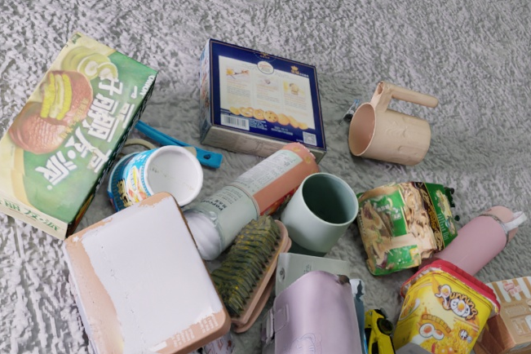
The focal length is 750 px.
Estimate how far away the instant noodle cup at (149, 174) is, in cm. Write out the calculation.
Opposite edges: (109, 180), (203, 174)
True size across the line of sight ~ 11.3 cm
Apparent size = sqrt((203 - 109)**2 + (180 - 174)**2) = 94 px
Depth = focal length * true size / apparent size = 750 * 11.3 / 94 = 90.2 cm
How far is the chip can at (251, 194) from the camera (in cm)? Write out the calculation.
Opposite edges: (193, 239), (316, 161)
True size across the line of sight ~ 19.1 cm
Apparent size = sqrt((316 - 193)**2 + (239 - 161)**2) = 146 px
Depth = focal length * true size / apparent size = 750 * 19.1 / 146 = 98.1 cm
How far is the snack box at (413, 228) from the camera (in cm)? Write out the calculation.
Opposite edges: (358, 227), (458, 227)
True size across the line of sight ~ 14.1 cm
Apparent size = 458 - 358 = 100 px
Depth = focal length * true size / apparent size = 750 * 14.1 / 100 = 105.8 cm
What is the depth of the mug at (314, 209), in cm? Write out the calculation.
Opposite edges: (346, 182), (291, 251)
True size across the line of sight ~ 11.7 cm
Apparent size = sqrt((346 - 291)**2 + (251 - 182)**2) = 88 px
Depth = focal length * true size / apparent size = 750 * 11.7 / 88 = 99.7 cm
